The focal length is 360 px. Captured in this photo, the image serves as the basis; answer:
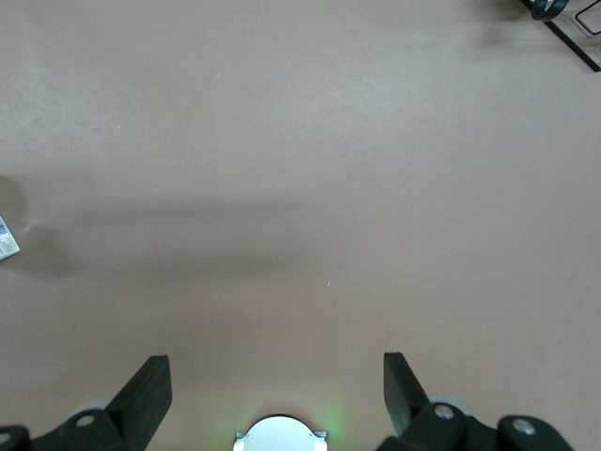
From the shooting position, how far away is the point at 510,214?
626mm

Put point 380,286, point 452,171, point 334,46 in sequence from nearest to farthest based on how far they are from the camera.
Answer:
point 334,46
point 452,171
point 380,286

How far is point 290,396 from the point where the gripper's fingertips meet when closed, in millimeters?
621

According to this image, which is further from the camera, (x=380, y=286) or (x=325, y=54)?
(x=380, y=286)

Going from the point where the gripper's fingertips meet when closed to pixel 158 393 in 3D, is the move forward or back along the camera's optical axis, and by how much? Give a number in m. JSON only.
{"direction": "back", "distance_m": 0.027}

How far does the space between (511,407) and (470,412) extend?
0.080 meters

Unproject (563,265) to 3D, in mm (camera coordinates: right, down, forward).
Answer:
(468, 69, 645)

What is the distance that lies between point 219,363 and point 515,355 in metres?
0.570

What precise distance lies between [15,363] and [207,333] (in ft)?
1.271

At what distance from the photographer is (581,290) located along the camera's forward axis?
656 millimetres

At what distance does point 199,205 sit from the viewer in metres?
0.633

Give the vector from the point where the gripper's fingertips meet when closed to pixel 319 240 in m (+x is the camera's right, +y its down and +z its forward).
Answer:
(0.041, -0.037, 0.480)

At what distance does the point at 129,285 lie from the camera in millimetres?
670

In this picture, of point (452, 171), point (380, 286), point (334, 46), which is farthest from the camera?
point (380, 286)

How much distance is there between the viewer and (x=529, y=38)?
56.0cm

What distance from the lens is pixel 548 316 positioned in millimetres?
670

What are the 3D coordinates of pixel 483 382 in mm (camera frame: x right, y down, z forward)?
(353, 305, 705)

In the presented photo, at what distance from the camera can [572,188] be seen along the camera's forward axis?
613 millimetres

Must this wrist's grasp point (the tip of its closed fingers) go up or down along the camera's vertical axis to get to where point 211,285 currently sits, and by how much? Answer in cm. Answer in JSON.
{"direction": "down", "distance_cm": 4.7}

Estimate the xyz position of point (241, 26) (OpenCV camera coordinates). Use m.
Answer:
(-0.095, -0.313, 0.564)

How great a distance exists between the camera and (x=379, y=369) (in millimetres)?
702

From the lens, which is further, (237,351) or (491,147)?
(237,351)

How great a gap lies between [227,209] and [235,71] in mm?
225

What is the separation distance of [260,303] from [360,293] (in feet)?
0.605

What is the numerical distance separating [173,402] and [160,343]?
0.440 ft

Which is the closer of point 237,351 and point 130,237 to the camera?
point 130,237

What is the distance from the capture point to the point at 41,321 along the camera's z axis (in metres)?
0.688
